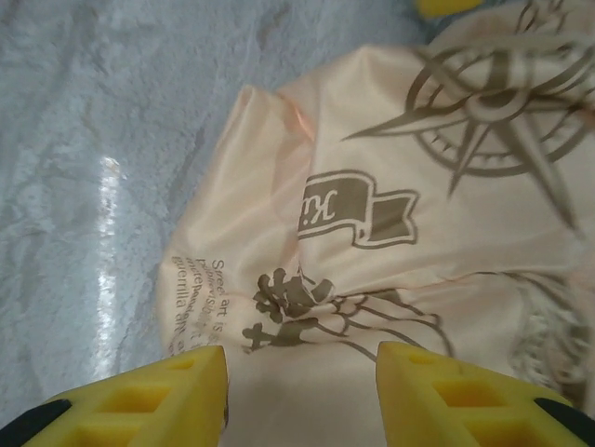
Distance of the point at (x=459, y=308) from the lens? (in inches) Roughly 5 inches from the viewpoint.
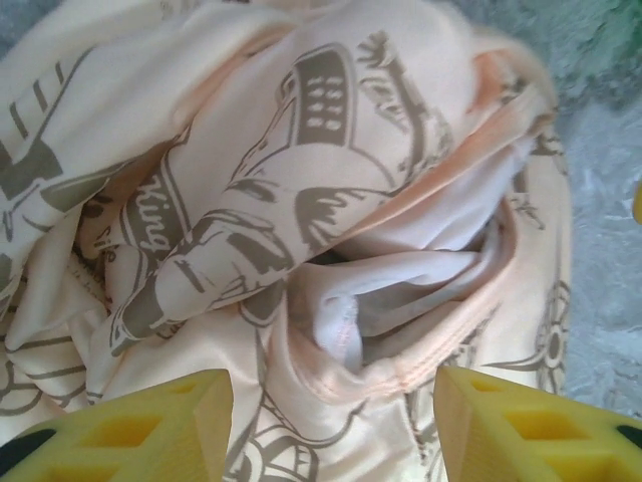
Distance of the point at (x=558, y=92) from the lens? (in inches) Roughly 11 inches from the viewpoint.
